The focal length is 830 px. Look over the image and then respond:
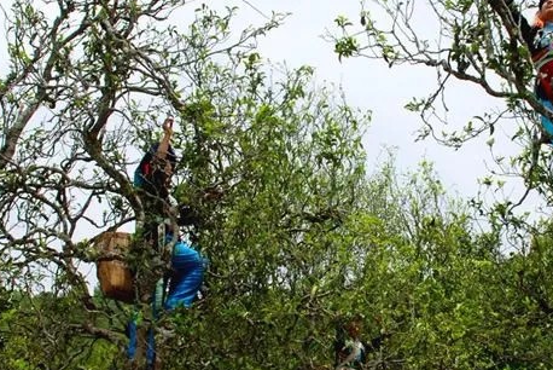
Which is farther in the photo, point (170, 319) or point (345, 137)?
point (345, 137)

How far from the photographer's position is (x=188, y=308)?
6631 mm

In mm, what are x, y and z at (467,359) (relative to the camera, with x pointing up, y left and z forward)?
(-1916, -2099, 8916)

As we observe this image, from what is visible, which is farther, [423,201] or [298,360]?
[423,201]

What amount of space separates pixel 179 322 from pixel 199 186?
112cm

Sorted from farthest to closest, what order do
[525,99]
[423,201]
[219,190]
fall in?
[423,201] → [219,190] → [525,99]

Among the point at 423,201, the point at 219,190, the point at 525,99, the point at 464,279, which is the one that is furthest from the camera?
the point at 423,201

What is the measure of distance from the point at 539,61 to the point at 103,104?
3366 millimetres

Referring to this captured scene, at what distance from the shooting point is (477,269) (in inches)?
325

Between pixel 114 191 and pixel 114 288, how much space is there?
0.77 m

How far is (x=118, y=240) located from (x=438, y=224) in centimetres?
560

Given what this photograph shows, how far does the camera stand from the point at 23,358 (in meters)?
7.31

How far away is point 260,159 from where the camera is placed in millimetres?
6788

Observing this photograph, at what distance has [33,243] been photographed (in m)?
6.66

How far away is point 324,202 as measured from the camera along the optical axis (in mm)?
8939

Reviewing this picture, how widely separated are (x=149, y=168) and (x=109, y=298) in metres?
1.11

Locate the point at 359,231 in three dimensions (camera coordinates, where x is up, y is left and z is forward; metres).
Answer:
(-0.49, -0.86, 8.65)

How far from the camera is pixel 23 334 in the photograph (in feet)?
24.6

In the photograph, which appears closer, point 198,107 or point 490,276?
point 198,107

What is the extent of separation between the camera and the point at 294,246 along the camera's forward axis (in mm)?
7566

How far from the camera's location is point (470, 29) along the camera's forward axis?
19.5 feet

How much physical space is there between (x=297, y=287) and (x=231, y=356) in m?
1.13

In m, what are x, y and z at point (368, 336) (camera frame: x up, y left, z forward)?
(-1.58, -0.96, 8.54)
